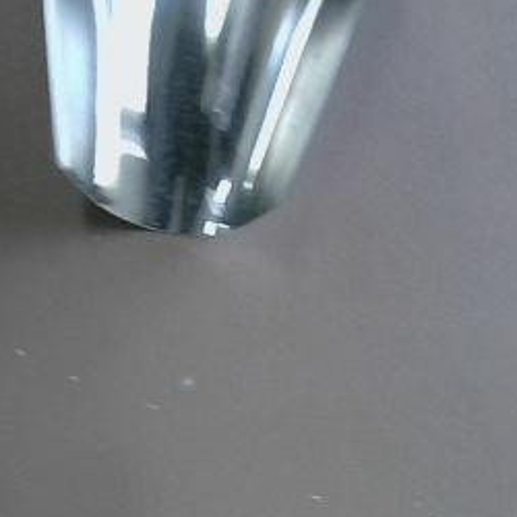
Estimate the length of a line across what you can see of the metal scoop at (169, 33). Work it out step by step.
Actual span ~ 8.7 cm
Opposite edges: (48, 33), (350, 33)
Apparent span = 350 - 48 = 302 px
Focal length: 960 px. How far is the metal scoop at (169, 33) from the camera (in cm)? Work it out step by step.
Distance = focal length * actual span / apparent span = 960 * 8.7 / 302 = 27.7 cm
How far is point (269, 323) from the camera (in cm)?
29.9
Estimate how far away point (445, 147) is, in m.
0.296
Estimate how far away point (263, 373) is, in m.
0.299
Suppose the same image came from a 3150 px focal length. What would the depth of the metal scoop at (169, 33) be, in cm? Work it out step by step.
Distance = focal length * actual span / apparent span = 3150 * 8.7 / 302 = 90.7 cm
